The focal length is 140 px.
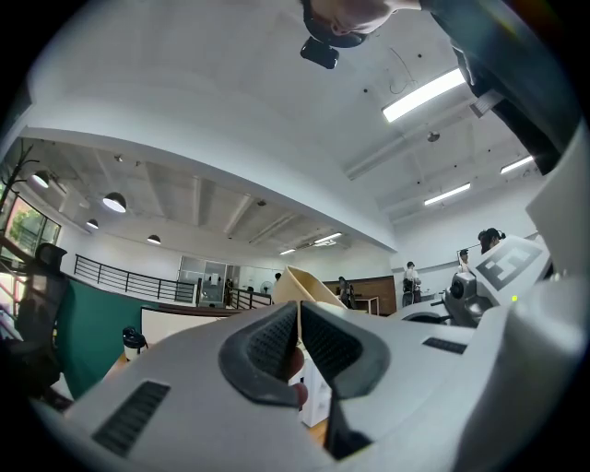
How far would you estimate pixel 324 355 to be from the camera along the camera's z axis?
72 millimetres

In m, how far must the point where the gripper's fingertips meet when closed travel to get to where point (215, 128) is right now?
1.70

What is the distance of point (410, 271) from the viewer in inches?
131.28

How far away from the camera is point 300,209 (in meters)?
1.69

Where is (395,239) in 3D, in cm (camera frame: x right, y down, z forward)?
(317.9, 16.3, 383.2)

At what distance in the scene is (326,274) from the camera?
5.28m

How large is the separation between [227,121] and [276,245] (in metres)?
4.66

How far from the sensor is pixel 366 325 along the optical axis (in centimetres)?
6.0

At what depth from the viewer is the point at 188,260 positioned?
419.7 centimetres

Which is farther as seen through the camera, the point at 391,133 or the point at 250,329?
the point at 391,133

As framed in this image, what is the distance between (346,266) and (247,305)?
11.988ft

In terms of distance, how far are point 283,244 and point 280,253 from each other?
0.37 meters

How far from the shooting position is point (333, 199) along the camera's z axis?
79.69 inches

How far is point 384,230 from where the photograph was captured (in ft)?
10.75

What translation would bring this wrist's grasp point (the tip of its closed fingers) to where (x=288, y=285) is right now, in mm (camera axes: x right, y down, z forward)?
(-17, 15, 69)

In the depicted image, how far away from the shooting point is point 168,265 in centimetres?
372.6

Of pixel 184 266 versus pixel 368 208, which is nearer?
pixel 368 208

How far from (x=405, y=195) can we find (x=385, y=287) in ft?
9.62

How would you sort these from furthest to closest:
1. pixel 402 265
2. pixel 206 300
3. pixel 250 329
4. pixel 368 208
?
pixel 206 300, pixel 402 265, pixel 368 208, pixel 250 329

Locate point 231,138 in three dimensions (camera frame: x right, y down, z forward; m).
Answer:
(-0.649, -0.981, 1.193)

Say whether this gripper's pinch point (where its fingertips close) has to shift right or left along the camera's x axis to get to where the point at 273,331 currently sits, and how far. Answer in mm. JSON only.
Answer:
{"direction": "left", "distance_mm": 21}

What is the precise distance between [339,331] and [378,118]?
2.71 metres

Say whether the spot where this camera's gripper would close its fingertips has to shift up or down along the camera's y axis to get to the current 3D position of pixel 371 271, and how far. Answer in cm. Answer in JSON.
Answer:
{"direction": "down", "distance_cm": 125.0}

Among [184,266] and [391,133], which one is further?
[184,266]

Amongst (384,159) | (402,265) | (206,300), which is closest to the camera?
(384,159)

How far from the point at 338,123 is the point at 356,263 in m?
4.42

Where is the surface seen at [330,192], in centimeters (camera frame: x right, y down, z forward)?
(53.9, -64.0, 203.7)
